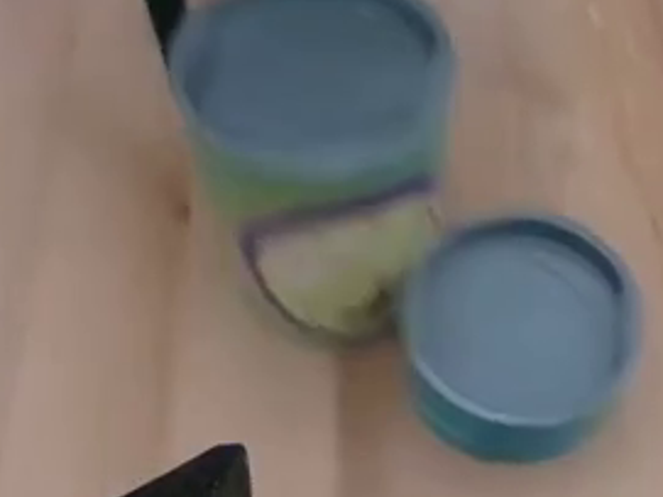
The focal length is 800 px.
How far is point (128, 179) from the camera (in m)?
0.263
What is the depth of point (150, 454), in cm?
22.1
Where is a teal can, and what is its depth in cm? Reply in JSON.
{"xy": [311, 59], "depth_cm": 19.2}
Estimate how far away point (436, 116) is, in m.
0.204
